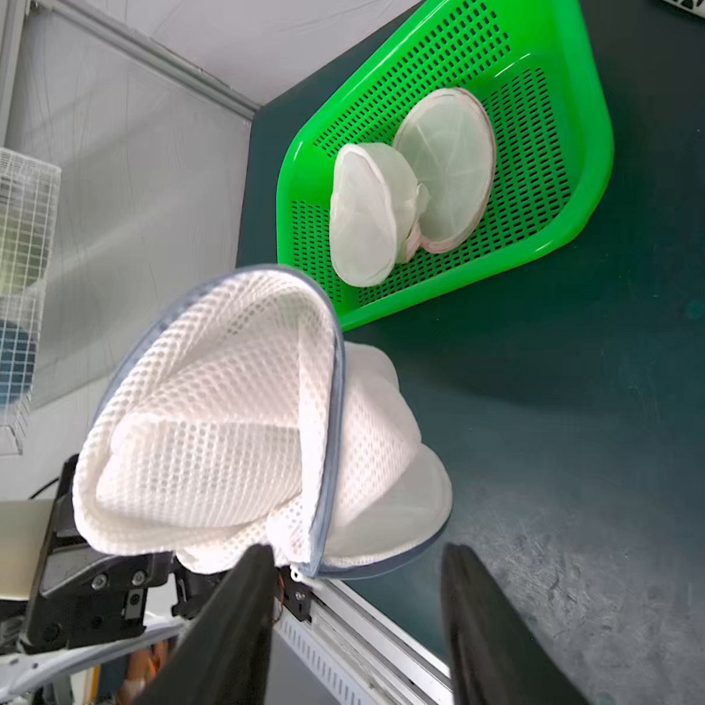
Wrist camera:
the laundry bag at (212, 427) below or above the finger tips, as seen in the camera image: above
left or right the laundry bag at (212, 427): left
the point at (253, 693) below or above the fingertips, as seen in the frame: below
